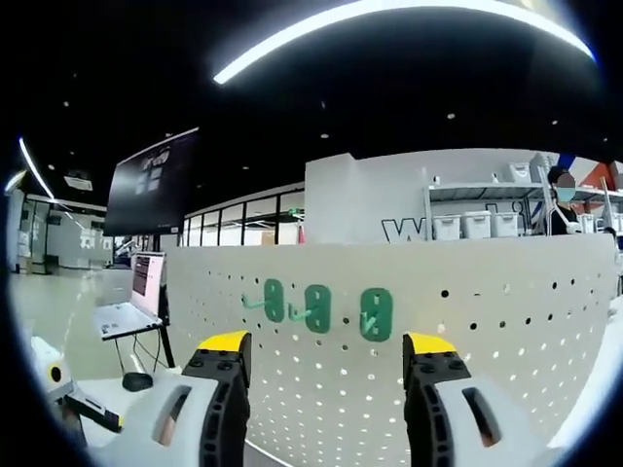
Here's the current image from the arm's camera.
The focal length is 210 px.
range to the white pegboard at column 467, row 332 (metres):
0.11
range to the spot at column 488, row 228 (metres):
1.51
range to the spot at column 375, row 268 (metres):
0.15
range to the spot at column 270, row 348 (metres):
0.20
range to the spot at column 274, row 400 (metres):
0.19
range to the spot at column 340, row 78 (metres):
1.73
